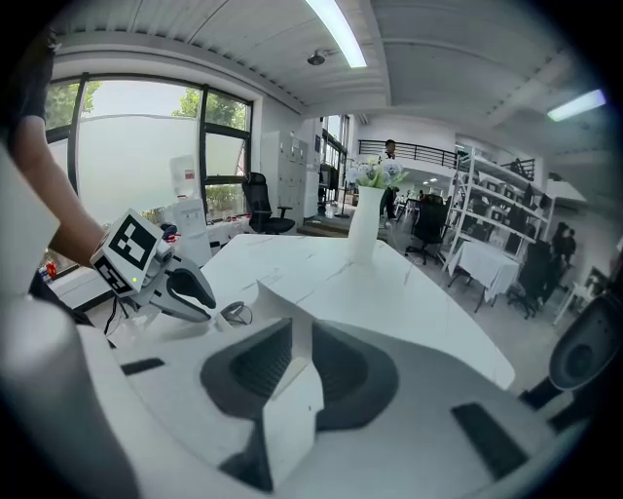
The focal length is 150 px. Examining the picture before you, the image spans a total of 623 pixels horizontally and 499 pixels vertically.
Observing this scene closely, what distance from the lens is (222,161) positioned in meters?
2.091

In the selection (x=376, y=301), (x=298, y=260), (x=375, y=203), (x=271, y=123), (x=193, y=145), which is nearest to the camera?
(x=376, y=301)

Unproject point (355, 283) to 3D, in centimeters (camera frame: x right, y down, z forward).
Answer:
(13.3, 9.0, 36.0)

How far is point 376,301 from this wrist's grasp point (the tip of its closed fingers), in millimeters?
262

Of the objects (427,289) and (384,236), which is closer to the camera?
(427,289)

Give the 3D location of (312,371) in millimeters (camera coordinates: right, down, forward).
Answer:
(12, 168, 165)

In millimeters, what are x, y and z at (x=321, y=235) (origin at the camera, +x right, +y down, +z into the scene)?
(346, -258, 2888)

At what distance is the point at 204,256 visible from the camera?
5.478ft

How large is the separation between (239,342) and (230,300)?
0.251m

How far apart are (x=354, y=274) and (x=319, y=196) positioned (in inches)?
155.94

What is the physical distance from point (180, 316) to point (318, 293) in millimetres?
264

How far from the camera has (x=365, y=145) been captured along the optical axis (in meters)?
4.365

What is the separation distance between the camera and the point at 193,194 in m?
1.408

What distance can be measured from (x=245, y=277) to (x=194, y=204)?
5.288ft

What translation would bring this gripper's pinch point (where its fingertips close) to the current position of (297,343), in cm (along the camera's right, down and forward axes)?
(-0.4, 9.3, 9.5)

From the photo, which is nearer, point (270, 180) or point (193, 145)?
point (193, 145)

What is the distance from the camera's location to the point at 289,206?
273.3 centimetres

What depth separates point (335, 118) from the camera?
373.9 centimetres

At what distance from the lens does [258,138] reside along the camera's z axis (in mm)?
2204

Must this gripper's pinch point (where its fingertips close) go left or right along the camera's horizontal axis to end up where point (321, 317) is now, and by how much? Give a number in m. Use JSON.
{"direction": "right", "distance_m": 0.039}

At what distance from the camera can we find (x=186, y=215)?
1.356m

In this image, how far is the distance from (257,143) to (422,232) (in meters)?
3.397

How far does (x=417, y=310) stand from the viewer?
26.4 centimetres

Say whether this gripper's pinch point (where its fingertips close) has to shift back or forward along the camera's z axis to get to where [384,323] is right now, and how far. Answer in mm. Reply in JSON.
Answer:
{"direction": "forward", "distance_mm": 136}

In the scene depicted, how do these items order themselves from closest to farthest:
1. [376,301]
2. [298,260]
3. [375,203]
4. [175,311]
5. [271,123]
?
[175,311] → [376,301] → [375,203] → [298,260] → [271,123]

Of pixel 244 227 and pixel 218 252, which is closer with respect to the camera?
pixel 218 252

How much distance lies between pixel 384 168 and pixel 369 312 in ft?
1.135
